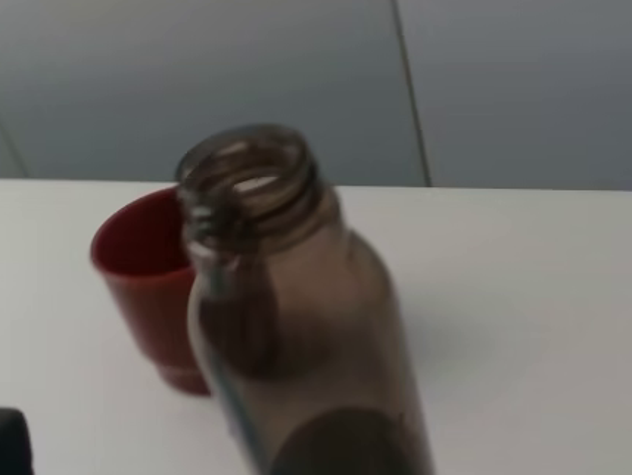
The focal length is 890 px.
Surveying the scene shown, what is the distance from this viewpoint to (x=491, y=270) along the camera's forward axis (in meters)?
0.514

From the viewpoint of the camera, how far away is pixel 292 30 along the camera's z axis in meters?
0.681

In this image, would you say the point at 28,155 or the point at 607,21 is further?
the point at 28,155

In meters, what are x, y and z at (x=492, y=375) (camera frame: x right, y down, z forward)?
(0.089, 0.070, 0.454)

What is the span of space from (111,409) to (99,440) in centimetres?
2.0

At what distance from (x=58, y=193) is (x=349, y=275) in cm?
47.5

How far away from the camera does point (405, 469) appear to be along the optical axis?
29.9 cm

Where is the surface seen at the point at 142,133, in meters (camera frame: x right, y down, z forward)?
(-0.155, -0.093, 0.807)

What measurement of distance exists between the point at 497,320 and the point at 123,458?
207mm

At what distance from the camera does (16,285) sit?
1.989 ft

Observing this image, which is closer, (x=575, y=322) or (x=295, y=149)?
(x=295, y=149)

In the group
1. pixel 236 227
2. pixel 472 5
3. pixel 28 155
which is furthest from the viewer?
pixel 28 155

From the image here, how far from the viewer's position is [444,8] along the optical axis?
62.6 cm

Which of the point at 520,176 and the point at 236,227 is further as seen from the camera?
the point at 520,176

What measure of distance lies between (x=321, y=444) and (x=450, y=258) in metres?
0.266

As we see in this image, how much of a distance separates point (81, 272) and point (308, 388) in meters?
0.368

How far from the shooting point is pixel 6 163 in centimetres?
89.1

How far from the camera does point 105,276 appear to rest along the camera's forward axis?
437 mm

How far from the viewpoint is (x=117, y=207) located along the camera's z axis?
2.143 feet

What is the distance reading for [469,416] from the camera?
43.7 centimetres

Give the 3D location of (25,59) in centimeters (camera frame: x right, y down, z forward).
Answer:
(-25.1, -15.5, 79.1)

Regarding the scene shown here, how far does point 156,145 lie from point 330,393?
0.577m

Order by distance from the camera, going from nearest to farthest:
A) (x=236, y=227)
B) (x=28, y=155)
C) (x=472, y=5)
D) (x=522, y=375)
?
(x=236, y=227) → (x=522, y=375) → (x=472, y=5) → (x=28, y=155)
